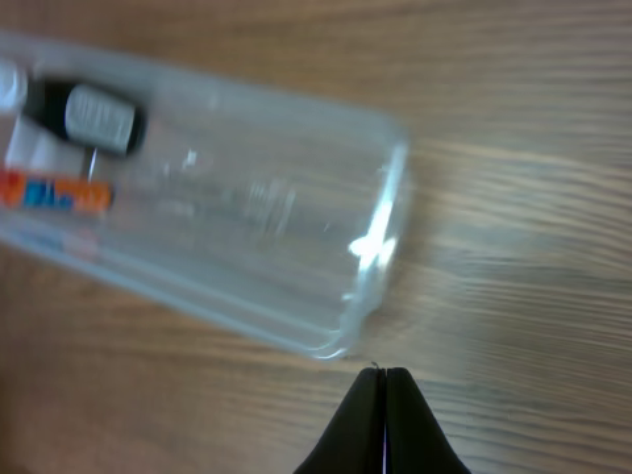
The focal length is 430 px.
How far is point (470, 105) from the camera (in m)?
0.303
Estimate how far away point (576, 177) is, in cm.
28.3
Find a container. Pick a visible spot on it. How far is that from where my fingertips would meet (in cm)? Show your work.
Where the fingertips would meet: at (377, 392), depth ≈ 9.5 cm
Container: at (248, 229), depth ≈ 34.5 cm
Ahead = object depth - fingertip depth = 34.5 - 9.5 = 25.0 cm
Right of the fingertips ≈ -10.4 cm
Down from the fingertips ≈ -3.9 cm
Total distance = √(ahead² + right² + down²) = √(25.0² + (-10.4)² + (-3.9)²) = 27.4 cm
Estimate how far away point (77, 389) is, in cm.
38.4
